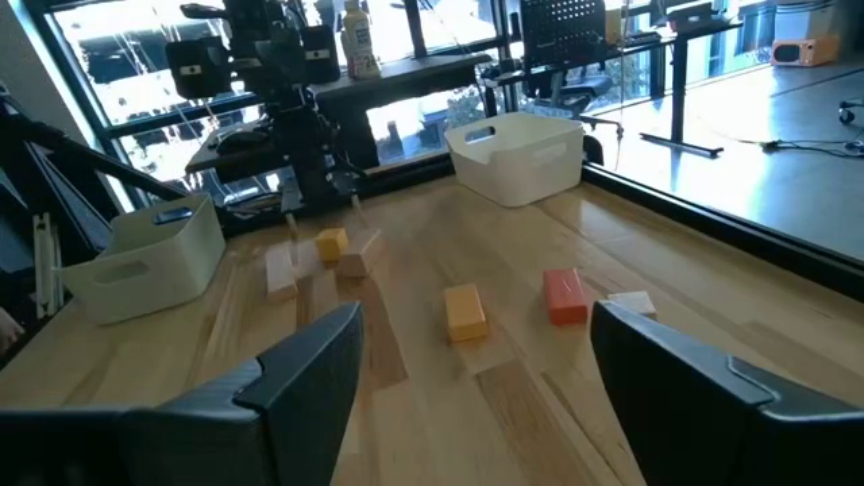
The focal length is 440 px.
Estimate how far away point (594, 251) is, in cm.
44.4
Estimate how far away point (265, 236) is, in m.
0.664
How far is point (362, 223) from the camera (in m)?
0.633
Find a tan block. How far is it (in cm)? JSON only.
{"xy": [365, 250], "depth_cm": 49.2}
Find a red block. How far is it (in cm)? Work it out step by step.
Position in the image: (564, 297)
Endpoints: (547, 299), (582, 293)
Apparent size = sqrt((582 - 547)^2 + (299 - 293)^2) = 36 px
Actual size: about 2.8 cm
Depth = focal length * actual size / apparent size = 440 * 2.8 / 36 = 34.2 cm
